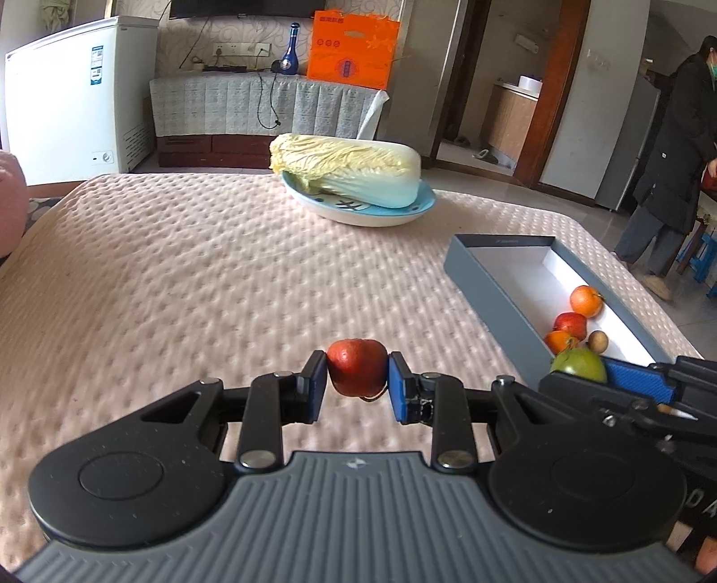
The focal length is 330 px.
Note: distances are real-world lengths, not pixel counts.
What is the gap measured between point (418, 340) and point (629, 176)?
148.85 inches

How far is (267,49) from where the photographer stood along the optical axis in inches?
62.42

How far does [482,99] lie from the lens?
3062mm

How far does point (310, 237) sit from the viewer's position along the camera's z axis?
14.12 inches

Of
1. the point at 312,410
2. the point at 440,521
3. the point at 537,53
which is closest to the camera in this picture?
the point at 440,521

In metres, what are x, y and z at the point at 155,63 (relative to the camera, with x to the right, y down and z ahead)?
(-1.246, -1.345, 1.451)

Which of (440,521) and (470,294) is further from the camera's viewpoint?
(470,294)

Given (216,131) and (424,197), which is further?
(216,131)

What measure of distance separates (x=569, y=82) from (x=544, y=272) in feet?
8.36

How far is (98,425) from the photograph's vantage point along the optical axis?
148 millimetres

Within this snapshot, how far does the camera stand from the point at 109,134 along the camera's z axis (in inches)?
45.90

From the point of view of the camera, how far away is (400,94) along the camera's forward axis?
6.120 feet

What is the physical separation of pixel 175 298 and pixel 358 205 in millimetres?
264

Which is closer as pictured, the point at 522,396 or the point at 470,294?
the point at 522,396

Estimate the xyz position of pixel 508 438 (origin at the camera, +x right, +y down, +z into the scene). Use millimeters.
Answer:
(37, 39, 70)

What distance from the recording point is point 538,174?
2.41 metres

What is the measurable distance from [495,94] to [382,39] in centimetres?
230.6

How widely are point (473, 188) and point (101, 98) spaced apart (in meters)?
2.32

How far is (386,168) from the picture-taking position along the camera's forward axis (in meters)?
0.39

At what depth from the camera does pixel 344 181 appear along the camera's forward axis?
0.40 meters

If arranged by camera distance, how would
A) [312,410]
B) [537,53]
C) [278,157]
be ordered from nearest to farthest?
1. [312,410]
2. [278,157]
3. [537,53]

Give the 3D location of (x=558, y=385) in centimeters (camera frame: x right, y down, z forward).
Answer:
(8.6, 4.4, 11.9)

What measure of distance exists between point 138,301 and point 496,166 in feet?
10.36
